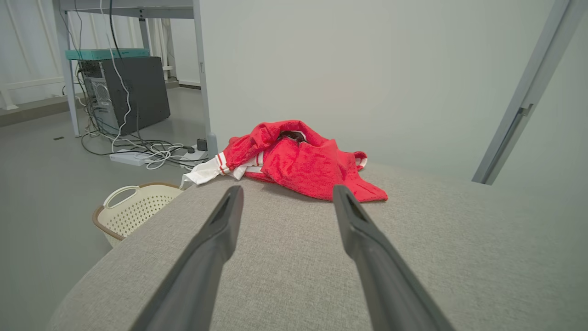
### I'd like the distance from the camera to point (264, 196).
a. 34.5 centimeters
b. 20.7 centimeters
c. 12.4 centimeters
a

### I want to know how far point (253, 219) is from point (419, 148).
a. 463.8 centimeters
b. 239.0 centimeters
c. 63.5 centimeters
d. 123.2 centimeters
c

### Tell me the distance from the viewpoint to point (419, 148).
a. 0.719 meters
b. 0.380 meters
a

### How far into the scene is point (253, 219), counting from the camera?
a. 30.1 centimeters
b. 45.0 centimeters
a

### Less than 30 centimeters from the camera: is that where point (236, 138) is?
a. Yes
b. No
b

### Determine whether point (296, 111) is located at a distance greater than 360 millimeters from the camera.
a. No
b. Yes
b

